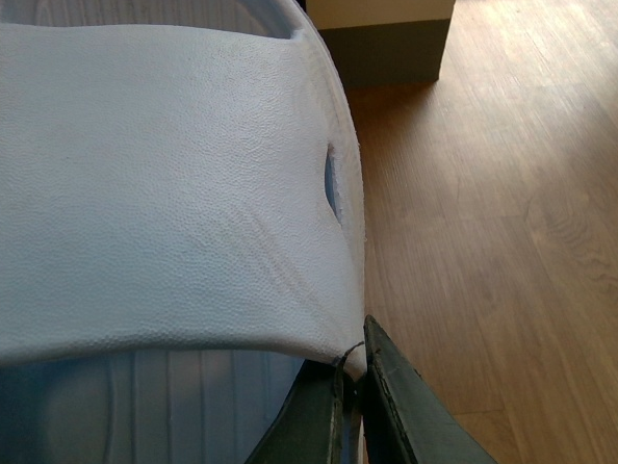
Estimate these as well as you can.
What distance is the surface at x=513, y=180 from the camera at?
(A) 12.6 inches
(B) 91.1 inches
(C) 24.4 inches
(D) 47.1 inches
(C)
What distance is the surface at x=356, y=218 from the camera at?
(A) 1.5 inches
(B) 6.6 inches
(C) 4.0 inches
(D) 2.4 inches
(C)
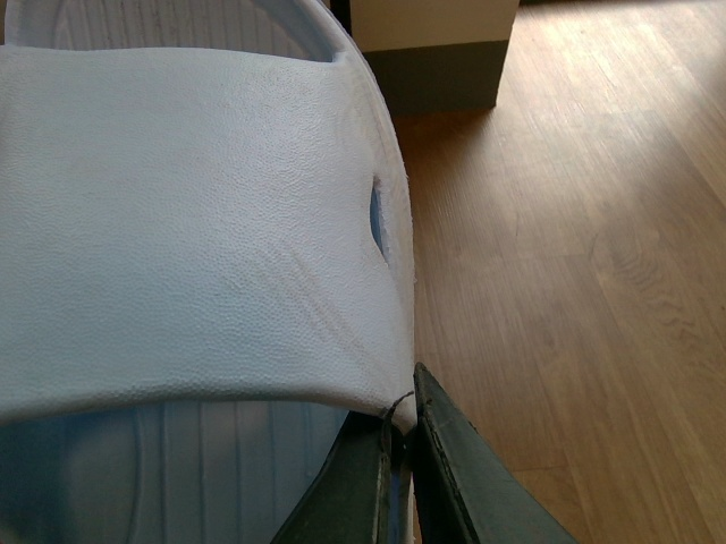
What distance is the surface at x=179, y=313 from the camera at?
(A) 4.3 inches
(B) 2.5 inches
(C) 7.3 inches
(B)
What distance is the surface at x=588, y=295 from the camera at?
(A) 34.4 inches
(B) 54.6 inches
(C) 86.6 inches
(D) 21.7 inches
(D)
